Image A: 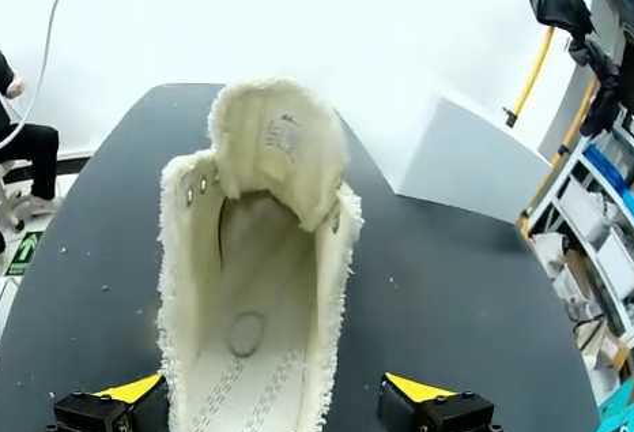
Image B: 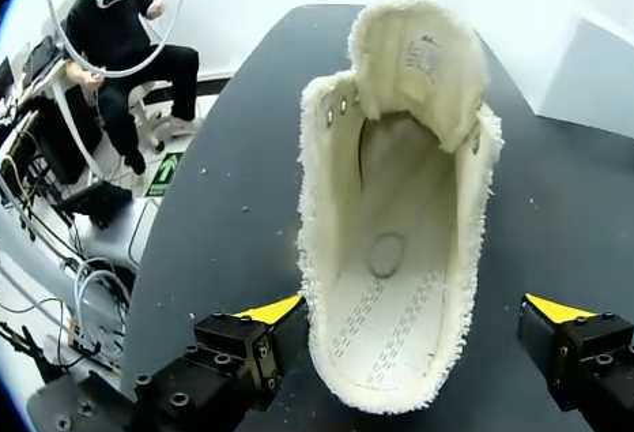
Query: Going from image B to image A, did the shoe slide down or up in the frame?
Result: down
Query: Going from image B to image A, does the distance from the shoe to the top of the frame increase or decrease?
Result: increase
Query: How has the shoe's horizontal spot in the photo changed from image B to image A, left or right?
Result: left
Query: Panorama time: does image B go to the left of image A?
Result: yes
